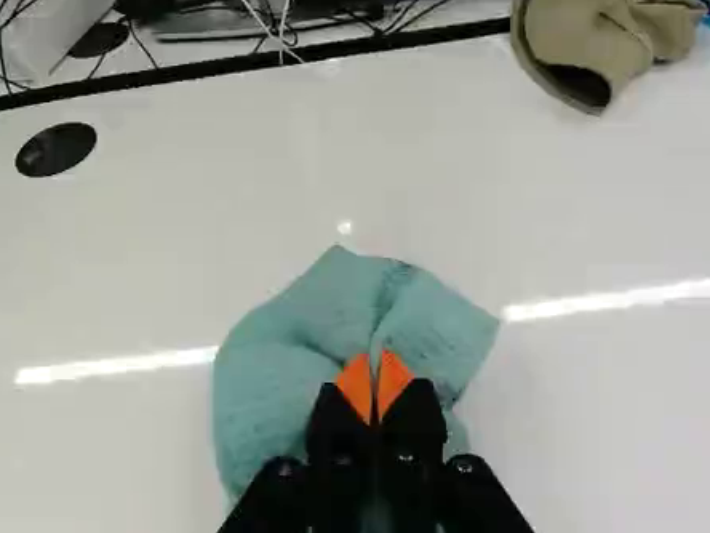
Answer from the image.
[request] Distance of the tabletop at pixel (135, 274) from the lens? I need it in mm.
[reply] 330 millimeters
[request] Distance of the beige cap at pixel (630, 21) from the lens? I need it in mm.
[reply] 419 millimeters
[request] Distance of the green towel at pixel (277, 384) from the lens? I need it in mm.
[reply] 174 millimeters
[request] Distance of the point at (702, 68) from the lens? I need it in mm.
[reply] 417 millimeters
